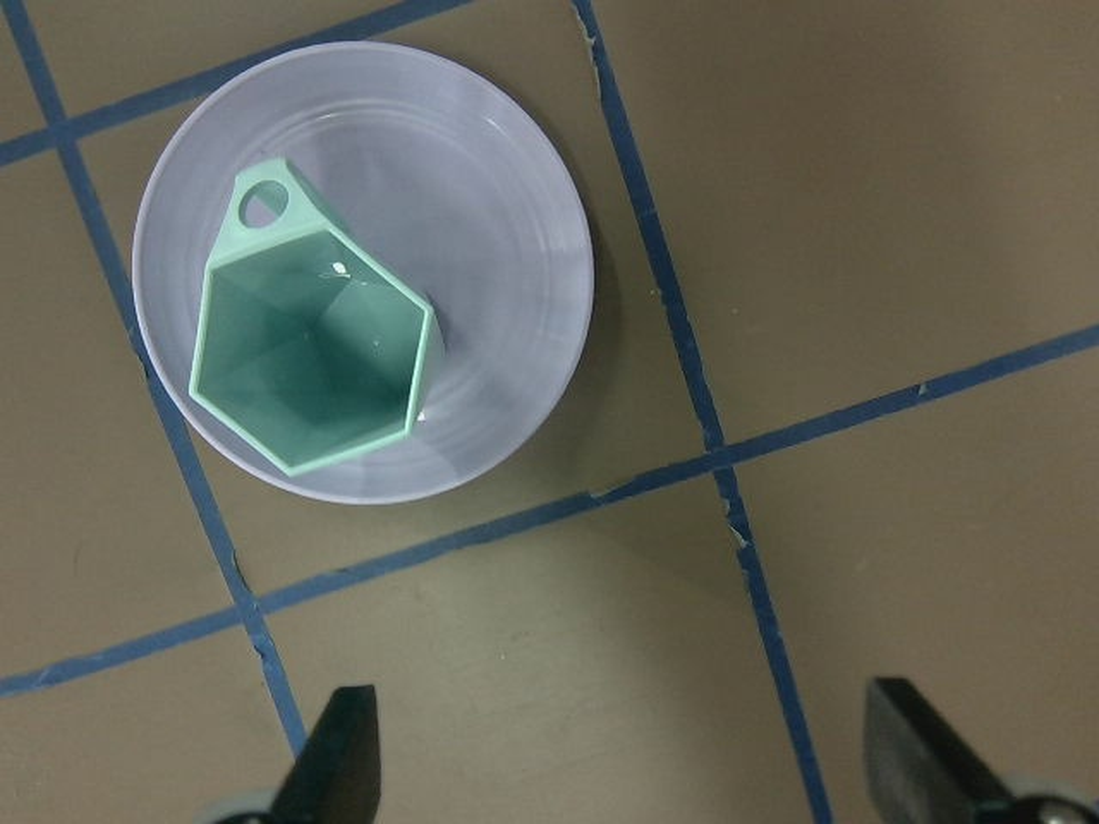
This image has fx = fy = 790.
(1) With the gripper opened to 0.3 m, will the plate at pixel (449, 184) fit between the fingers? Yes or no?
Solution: yes
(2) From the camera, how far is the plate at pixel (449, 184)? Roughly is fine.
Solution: 41 cm
